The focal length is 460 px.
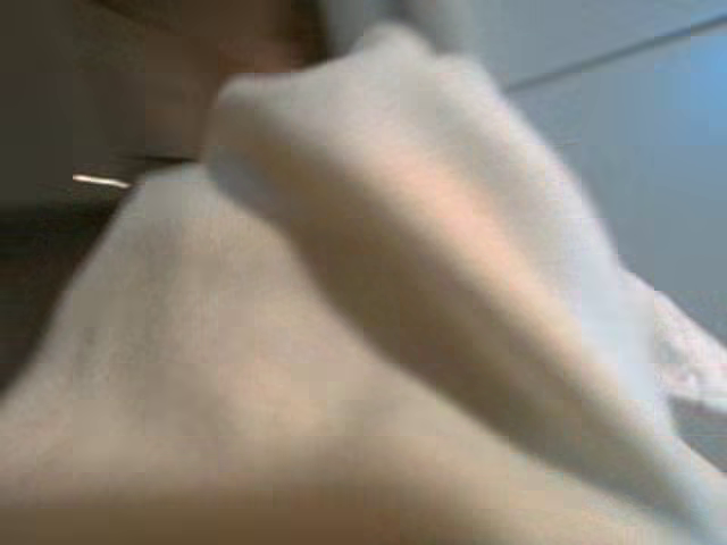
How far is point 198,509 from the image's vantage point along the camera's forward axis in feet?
0.284

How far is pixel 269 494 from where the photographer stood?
0.088 m

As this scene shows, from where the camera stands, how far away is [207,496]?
0.286 ft

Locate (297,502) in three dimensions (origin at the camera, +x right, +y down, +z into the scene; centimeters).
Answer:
(-1.3, 4.3, 8.7)

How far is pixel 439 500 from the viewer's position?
88mm

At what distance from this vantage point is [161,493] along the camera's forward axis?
0.087 m

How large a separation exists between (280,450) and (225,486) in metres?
0.012

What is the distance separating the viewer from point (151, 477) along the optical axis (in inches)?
3.50

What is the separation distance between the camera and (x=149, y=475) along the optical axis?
89 mm

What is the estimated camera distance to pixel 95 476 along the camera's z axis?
0.295ft

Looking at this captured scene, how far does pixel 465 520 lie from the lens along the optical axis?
8.7cm

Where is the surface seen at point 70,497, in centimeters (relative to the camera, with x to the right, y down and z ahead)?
(-5.7, 4.3, 8.8)

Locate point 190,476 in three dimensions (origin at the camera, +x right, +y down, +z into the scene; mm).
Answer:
(-34, 39, 89)
